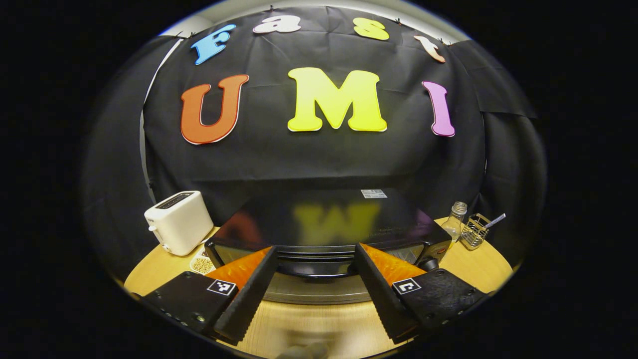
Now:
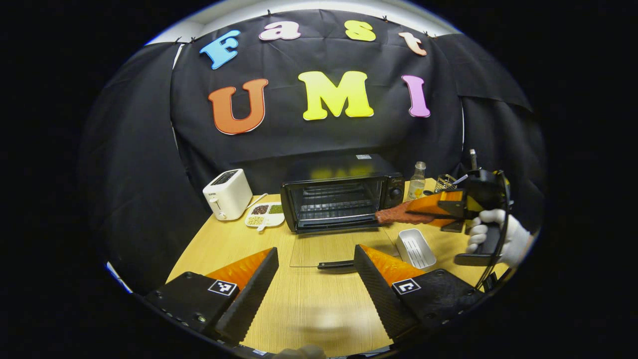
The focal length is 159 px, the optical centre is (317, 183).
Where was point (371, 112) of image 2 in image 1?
[383, 126]
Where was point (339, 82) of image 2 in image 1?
[342, 83]
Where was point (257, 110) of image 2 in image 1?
[229, 114]
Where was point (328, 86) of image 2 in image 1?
[327, 87]
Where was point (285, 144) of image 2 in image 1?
[259, 163]
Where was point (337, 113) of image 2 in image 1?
[336, 124]
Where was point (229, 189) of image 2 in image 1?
[172, 217]
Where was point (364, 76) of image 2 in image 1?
[375, 77]
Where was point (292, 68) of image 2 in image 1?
[283, 62]
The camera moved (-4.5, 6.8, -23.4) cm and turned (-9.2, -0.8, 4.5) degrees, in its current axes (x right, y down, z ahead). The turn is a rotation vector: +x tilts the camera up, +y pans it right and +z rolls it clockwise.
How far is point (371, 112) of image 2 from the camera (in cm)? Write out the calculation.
Match in image 1: (383, 126)
Lens distortion: too large to triangulate
Depth ≈ 70.6 cm
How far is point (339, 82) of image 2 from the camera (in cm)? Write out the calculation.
Match in image 1: (342, 83)
Lens distortion: too large to triangulate
Depth ≈ 64.0 cm
